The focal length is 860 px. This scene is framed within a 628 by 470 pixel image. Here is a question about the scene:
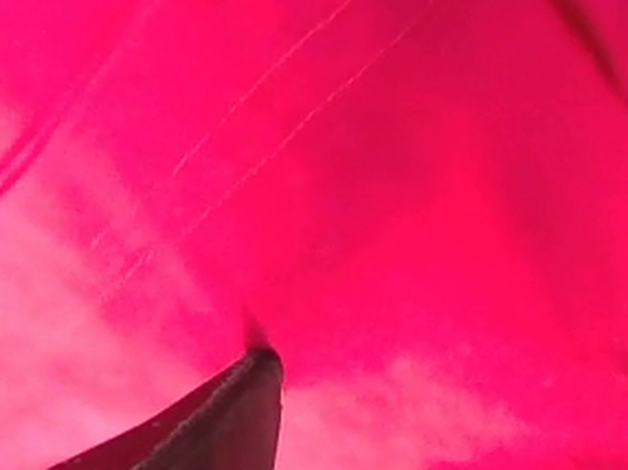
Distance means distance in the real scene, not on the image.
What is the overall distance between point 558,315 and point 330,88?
0.051 m

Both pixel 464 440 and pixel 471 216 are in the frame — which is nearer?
pixel 471 216

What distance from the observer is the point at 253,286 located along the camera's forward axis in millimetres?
144

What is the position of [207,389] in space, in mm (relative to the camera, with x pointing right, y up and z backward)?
(-15, -23, -130)

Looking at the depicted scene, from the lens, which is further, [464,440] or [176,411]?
[464,440]

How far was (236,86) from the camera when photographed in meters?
0.128

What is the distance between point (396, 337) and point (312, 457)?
0.106 feet

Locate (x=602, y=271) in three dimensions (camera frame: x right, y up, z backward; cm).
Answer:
(4.5, -0.6, -12.9)

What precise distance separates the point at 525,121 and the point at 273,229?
43mm

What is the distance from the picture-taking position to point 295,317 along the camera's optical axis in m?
0.145

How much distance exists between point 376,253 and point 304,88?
28 millimetres

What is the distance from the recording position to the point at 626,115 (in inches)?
4.59

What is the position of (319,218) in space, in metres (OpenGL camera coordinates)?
(0.001, 0.003, -0.135)

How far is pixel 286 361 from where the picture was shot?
5.89 inches

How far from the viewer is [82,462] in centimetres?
10.3

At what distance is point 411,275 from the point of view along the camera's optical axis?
0.447 feet

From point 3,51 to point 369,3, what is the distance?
0.054m

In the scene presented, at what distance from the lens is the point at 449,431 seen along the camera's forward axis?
0.490 ft

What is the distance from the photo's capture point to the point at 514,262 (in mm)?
132

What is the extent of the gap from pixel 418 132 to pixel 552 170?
20mm

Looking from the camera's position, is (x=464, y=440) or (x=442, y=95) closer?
(x=442, y=95)
